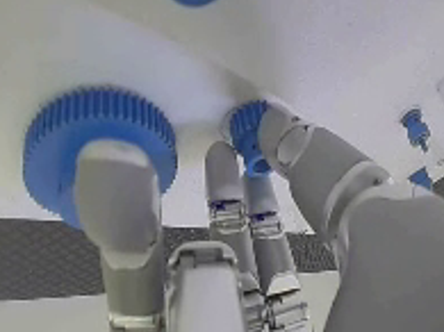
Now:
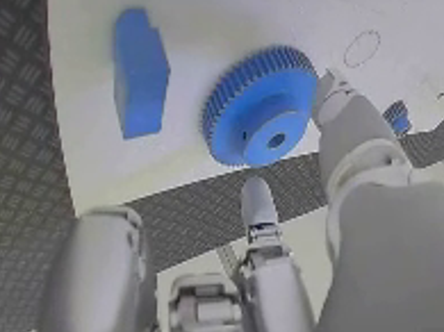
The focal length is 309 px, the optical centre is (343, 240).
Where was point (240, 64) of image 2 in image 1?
[65, 97]
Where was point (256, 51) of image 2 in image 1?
[87, 87]
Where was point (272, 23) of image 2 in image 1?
[104, 58]
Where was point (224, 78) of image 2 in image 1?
[45, 108]
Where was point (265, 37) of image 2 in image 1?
[98, 73]
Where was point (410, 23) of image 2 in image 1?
[312, 111]
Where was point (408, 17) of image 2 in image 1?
[309, 102]
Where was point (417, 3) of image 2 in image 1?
[320, 87]
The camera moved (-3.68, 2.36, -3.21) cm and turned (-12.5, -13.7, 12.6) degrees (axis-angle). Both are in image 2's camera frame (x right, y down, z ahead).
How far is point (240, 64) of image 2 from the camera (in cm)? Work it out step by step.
In image 1: (65, 97)
Lens distortion: too large to triangulate
Depth ~ 11.9 cm
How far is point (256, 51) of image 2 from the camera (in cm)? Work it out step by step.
In image 1: (87, 87)
Lens distortion: too large to triangulate
Depth ~ 11.9 cm
